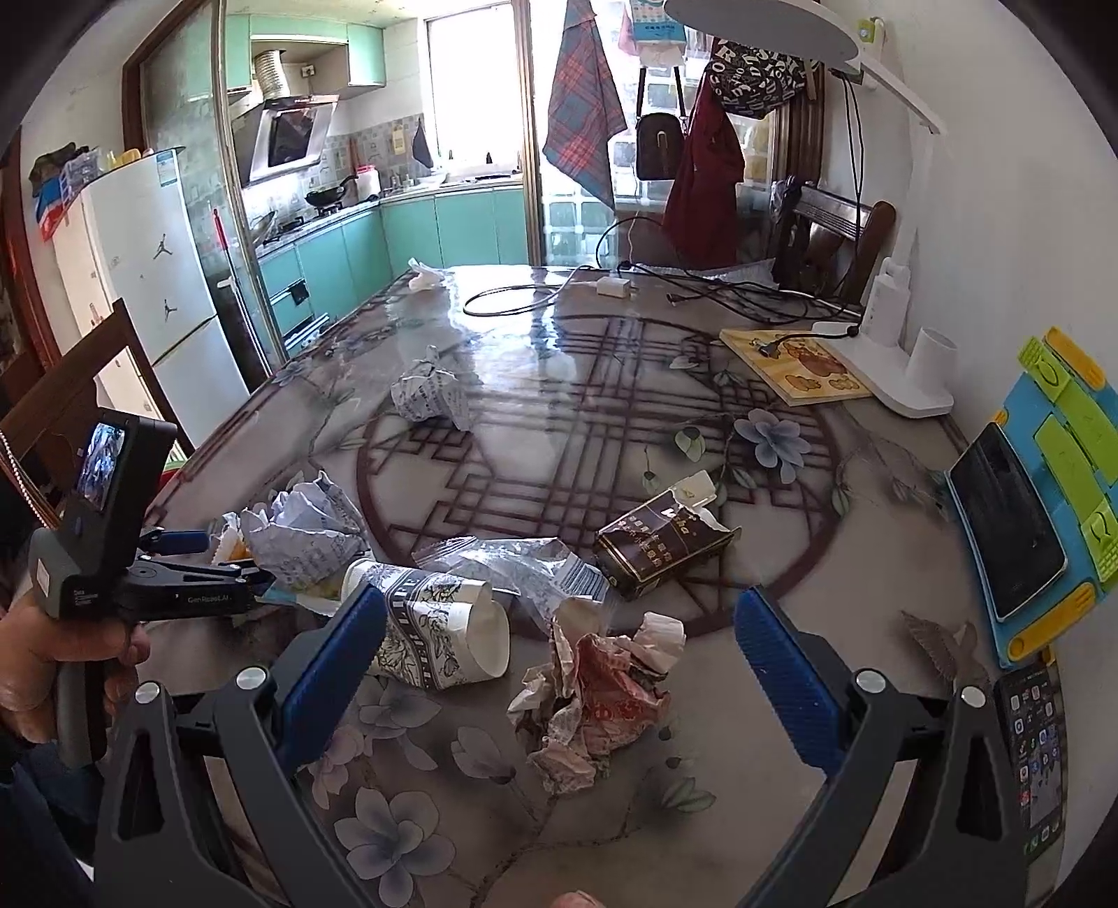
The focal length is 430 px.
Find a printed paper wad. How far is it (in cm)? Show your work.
Position in the image: (430, 394)
Edges: (406, 419), (459, 381)
Size in pixels = √((459 - 406)² + (419 - 381)²) = 65 px
Actual size ≈ 5.7 cm
Depth = focal length × actual size / size in pixels = 430 × 5.7 / 65 = 37.7 cm
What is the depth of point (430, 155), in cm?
247.9
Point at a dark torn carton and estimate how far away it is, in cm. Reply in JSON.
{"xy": [657, 545], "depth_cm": 23.5}
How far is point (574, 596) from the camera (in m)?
0.206
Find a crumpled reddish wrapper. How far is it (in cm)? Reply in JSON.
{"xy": [601, 691], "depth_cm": 16.9}
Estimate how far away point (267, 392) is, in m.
0.455
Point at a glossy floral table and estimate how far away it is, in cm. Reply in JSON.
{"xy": [560, 391], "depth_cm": 40.5}
